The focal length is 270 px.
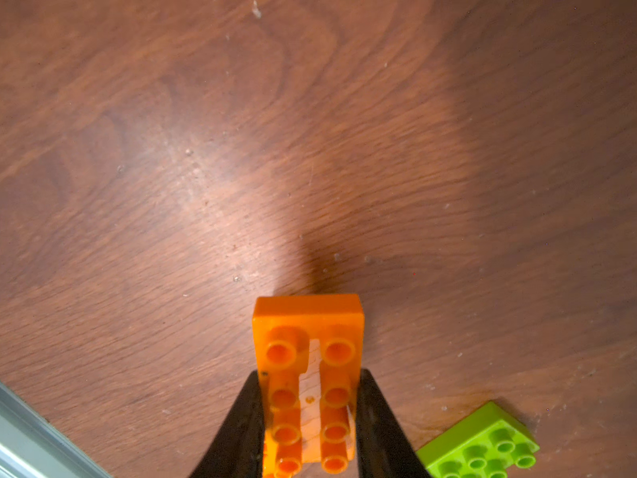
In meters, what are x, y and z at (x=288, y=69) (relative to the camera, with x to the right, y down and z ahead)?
(-0.010, -0.051, 0.085)

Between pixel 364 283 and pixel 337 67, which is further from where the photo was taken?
pixel 364 283

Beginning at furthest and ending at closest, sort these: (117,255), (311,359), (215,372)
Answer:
(215,372) → (117,255) → (311,359)

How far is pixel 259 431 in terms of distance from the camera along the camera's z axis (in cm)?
8.1

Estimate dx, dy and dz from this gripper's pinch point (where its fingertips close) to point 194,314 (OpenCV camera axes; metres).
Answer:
(-0.055, -0.017, 0.025)

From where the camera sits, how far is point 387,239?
0.352ft

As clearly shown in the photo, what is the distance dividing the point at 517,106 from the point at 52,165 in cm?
16.5

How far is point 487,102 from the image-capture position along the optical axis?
89 millimetres

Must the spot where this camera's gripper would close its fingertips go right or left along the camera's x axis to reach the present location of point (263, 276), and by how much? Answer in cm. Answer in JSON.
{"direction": "left", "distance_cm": 2.2}

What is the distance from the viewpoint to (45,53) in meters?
0.083

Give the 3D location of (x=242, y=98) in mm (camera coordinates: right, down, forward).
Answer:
(-26, -44, 88)

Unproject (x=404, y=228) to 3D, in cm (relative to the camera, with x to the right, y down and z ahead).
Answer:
(3.3, -0.4, 10.6)

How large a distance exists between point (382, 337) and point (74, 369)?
15.5cm

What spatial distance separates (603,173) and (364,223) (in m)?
0.087

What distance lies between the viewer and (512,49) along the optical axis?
0.084m

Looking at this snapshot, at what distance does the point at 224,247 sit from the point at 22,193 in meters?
0.078

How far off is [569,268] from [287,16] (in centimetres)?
13.9

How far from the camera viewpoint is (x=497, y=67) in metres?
0.085

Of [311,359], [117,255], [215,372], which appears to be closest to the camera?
[311,359]

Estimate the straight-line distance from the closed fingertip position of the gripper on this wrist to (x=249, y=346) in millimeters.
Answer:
45

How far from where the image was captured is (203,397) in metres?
0.140

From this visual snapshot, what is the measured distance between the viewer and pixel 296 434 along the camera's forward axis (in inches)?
3.31

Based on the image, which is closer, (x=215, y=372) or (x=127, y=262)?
(x=127, y=262)

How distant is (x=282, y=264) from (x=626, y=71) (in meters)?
0.130

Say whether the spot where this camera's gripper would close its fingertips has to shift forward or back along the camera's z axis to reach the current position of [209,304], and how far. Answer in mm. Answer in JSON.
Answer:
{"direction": "forward", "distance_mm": 23}

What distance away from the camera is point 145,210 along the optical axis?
10.2 centimetres

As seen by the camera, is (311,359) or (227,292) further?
(227,292)
